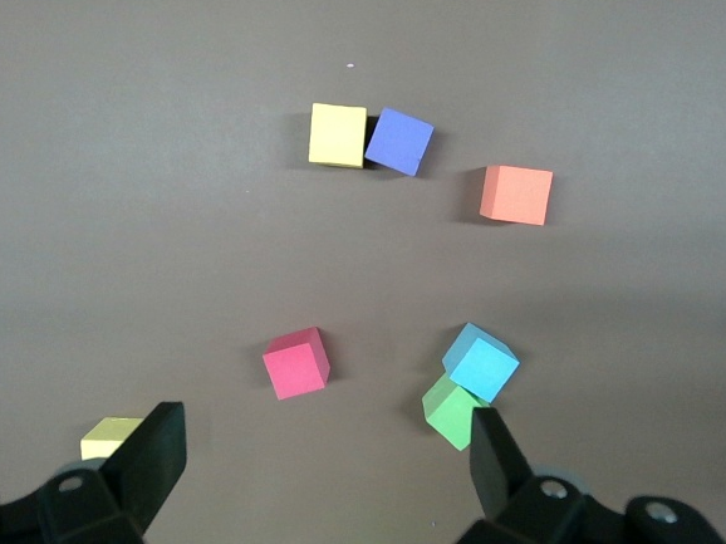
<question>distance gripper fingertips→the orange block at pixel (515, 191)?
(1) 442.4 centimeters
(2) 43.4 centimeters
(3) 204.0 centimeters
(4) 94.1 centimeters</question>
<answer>2</answer>
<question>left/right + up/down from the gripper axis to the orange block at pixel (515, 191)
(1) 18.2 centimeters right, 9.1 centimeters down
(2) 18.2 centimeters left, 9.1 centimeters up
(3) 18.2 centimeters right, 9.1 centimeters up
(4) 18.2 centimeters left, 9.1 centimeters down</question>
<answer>3</answer>
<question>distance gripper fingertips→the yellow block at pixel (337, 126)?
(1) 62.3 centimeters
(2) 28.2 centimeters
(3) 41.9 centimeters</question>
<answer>3</answer>
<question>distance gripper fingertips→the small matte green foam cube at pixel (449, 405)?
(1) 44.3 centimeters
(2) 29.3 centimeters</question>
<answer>1</answer>
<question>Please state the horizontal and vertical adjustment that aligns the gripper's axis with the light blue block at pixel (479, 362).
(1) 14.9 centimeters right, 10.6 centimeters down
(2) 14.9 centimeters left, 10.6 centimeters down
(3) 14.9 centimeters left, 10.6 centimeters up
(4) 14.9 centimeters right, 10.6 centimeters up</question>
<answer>1</answer>
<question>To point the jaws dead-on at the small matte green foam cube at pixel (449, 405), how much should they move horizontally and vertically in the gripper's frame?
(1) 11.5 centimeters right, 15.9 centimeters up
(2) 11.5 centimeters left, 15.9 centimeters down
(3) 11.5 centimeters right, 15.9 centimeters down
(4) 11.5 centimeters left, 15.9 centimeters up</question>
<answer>3</answer>
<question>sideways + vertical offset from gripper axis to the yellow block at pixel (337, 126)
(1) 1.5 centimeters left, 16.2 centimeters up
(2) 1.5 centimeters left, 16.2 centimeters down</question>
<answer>1</answer>
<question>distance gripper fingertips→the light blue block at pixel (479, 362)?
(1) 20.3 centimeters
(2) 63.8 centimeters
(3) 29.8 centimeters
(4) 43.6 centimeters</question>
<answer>4</answer>
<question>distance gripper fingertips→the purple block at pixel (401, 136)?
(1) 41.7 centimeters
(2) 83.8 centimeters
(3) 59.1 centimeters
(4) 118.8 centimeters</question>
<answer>1</answer>
